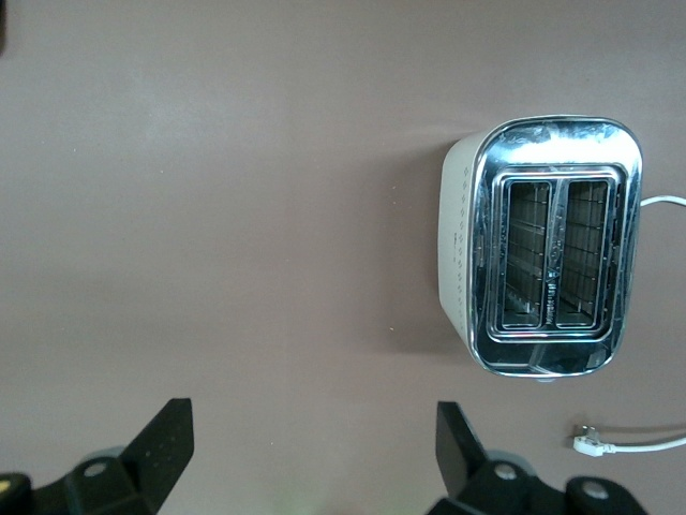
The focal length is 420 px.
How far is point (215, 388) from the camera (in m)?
0.617
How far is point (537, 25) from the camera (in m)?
0.515
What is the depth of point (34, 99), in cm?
54.5
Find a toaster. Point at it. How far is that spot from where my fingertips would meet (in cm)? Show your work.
Where the fingertips would meet: at (318, 410), depth ≈ 16.4 cm
Toaster: at (539, 209), depth ≈ 39.3 cm
Ahead = object depth - fingertip depth = 39.3 - 16.4 = 22.9 cm
Right of the fingertips ≈ 19.5 cm
Down from the fingertips ≈ -10.7 cm
Distance = √(ahead² + right² + down²) = √(22.9² + 19.5² + (-10.7)²) = 31.9 cm
